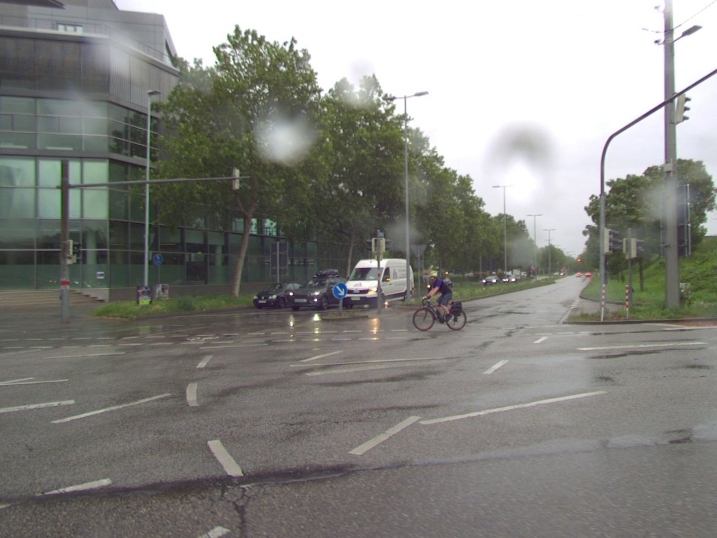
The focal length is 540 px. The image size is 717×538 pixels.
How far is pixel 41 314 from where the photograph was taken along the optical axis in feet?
88.1

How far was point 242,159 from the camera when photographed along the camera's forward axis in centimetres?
2756

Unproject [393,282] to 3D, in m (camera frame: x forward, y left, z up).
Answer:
(28.66, -1.92, -0.70)

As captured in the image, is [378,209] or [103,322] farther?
[378,209]

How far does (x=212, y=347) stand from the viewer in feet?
41.6

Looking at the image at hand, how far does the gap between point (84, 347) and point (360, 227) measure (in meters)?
29.0

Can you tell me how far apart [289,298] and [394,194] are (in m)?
17.2

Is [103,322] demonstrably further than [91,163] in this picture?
No

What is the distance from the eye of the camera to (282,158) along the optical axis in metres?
28.6

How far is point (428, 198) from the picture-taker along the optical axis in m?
58.6

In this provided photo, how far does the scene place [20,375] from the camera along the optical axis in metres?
9.15

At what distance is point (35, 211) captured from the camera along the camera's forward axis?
35075 mm

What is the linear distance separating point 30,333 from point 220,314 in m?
10.8

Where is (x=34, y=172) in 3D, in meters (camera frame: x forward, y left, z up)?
(35.12, 20.53, 5.99)

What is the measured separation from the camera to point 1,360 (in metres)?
11.4

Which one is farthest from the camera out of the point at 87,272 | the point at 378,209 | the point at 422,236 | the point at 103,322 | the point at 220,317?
the point at 422,236

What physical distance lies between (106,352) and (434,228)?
152 ft

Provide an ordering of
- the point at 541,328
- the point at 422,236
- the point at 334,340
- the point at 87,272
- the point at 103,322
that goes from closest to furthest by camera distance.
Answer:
the point at 334,340 → the point at 541,328 → the point at 103,322 → the point at 87,272 → the point at 422,236

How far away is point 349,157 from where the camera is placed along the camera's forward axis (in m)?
41.4

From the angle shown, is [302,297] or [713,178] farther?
[713,178]

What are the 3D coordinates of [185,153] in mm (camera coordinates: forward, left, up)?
(26091, 8253, 5416)

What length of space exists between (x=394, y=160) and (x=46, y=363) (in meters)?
32.7

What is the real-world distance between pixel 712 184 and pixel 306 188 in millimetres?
43693
